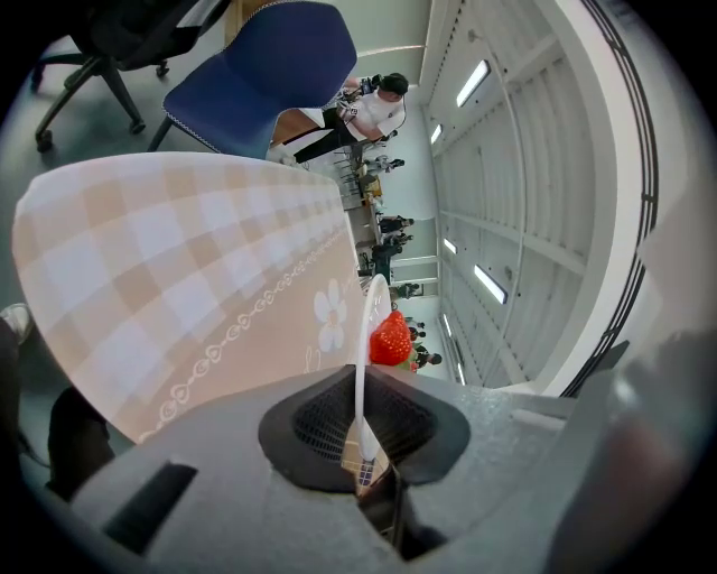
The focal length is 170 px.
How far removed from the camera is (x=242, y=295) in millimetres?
175

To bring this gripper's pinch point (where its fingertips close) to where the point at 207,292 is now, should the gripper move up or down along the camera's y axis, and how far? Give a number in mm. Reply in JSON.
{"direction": "up", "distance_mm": 45}

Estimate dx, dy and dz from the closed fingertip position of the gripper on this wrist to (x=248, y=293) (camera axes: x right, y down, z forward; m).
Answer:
(-0.142, -0.042, 0.074)

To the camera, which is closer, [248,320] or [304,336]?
[248,320]

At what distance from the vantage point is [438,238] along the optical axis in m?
4.940

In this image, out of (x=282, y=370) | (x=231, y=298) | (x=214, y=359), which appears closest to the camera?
(x=214, y=359)

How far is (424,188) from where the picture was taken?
4568mm

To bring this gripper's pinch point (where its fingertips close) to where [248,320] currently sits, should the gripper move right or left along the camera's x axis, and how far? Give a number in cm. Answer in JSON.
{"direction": "left", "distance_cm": 14.0}

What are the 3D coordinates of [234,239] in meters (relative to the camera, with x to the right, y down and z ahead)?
(-0.144, -0.052, 0.167)

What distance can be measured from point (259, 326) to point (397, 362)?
174 mm

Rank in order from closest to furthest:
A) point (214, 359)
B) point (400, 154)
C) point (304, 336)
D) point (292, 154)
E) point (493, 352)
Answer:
point (214, 359)
point (304, 336)
point (292, 154)
point (493, 352)
point (400, 154)

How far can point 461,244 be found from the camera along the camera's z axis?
163.85 inches

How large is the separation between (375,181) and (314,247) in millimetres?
3942

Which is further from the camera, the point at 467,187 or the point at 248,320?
the point at 467,187

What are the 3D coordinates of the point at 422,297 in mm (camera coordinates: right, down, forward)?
(1923, 415, 4889)

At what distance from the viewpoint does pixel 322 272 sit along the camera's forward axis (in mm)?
377

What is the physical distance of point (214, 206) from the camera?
0.455 ft

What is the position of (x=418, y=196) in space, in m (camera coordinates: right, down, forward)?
(1.812, -2.657, 4.666)

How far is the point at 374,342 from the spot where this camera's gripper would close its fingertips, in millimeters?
14

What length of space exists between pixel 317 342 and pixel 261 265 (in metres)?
0.191

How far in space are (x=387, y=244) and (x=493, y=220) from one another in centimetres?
246.4

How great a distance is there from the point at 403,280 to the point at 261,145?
5.124m

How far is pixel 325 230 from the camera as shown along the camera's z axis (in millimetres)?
408

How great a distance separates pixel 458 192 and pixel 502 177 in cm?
181.1

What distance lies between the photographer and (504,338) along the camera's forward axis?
8.057 feet

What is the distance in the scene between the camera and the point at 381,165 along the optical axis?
13.800 ft

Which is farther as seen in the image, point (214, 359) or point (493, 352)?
point (493, 352)
